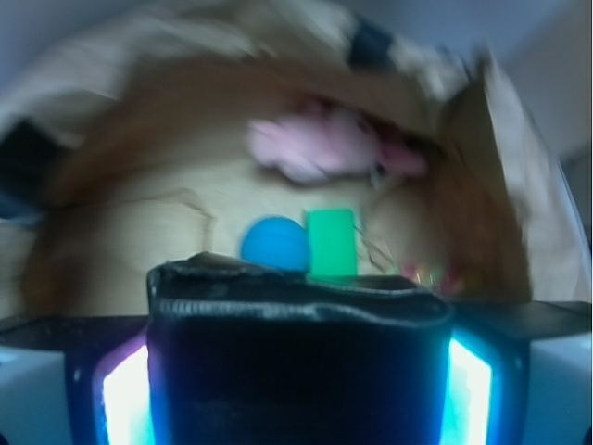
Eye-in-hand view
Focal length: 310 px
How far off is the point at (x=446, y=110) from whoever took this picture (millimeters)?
Looks like 142 millimeters.

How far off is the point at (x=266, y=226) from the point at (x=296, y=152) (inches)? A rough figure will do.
Best guess: 2 inches.

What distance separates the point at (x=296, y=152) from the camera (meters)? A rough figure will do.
It's 0.18 meters away.

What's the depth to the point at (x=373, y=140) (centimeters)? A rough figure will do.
18 centimeters from the camera.

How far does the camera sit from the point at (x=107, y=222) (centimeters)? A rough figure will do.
19 centimeters.

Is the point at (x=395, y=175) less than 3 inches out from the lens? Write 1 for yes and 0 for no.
0

